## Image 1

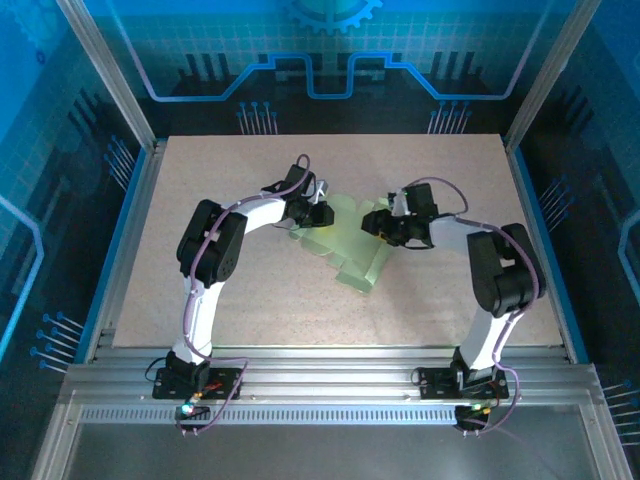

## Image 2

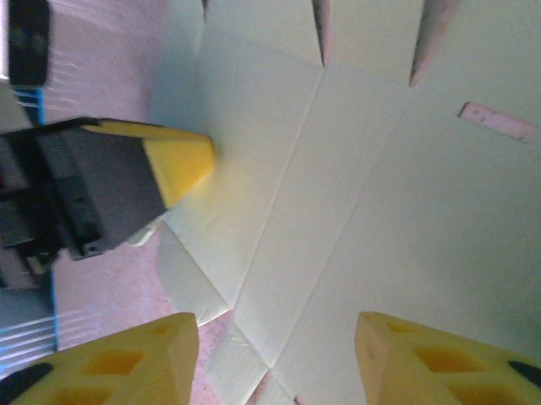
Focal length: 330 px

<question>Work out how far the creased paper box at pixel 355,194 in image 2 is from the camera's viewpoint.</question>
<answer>Around 130 mm.</answer>
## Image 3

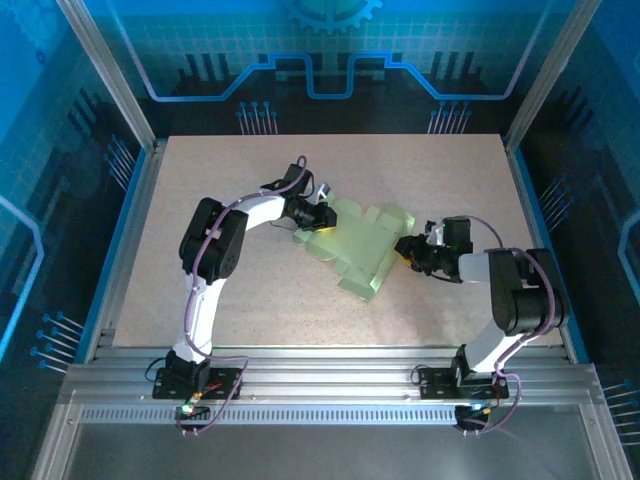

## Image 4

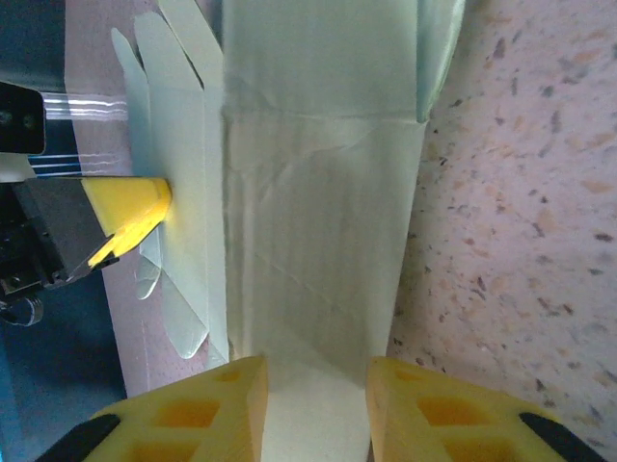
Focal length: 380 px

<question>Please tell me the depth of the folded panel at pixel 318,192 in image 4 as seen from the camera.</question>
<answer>About 111 mm from the camera.</answer>
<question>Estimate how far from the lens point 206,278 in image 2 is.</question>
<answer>The camera is 215 mm from point 206,278 in image 2.</answer>
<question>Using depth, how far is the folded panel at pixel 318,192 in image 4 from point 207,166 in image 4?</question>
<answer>Close to 97 mm.</answer>
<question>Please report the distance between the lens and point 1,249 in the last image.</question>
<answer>206 mm, roughly.</answer>
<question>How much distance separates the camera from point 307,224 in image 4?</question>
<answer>116 mm.</answer>
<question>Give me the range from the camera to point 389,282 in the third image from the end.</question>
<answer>That's 122 mm.</answer>
